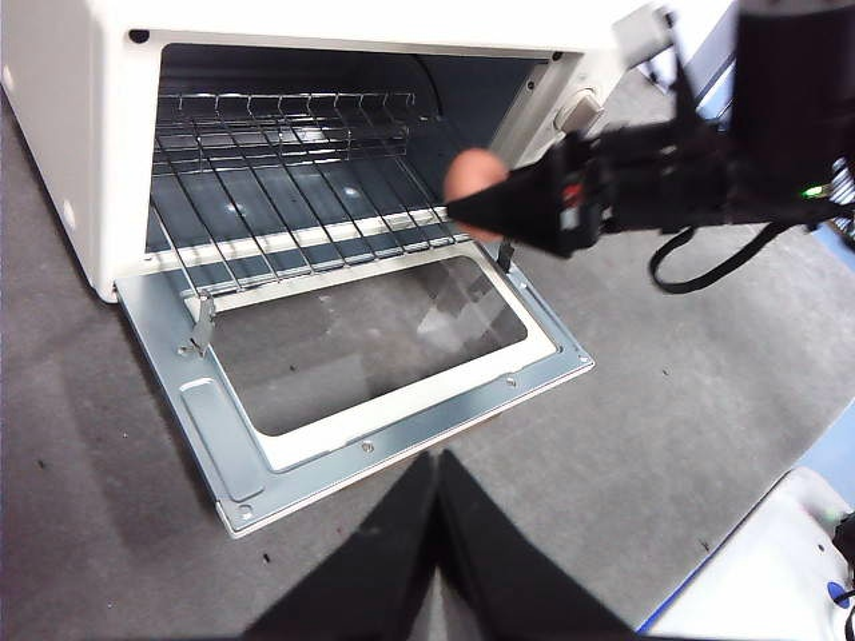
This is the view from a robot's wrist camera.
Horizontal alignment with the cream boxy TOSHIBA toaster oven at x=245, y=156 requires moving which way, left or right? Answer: Left
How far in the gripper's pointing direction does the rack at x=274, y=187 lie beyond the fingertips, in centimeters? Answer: 38.2 cm
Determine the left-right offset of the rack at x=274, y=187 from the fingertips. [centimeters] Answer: Left: 13.0 cm
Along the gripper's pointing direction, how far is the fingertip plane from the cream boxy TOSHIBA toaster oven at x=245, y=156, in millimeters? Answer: 398 mm
